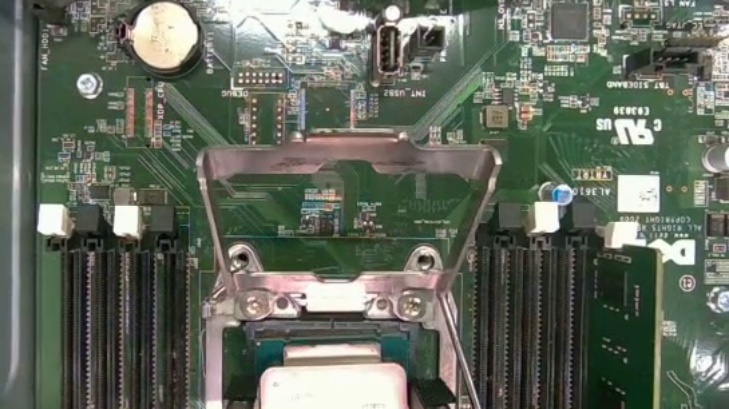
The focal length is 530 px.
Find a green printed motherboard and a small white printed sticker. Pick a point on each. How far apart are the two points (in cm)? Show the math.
Green printed motherboard: at (591, 75), depth ≈ 16.3 cm
Small white printed sticker: at (638, 190), depth ≈ 16.4 cm
Difference across the image ≈ 3.9 cm
Depth difference = 16.4 - 16.3 = 0.1 cm
Distance = √(difference across the image² + depth difference²) = √(3.9² + 0.1²) = 3.9 cm
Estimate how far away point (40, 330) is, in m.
0.160
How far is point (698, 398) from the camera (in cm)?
16.4
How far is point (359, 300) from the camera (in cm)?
15.8
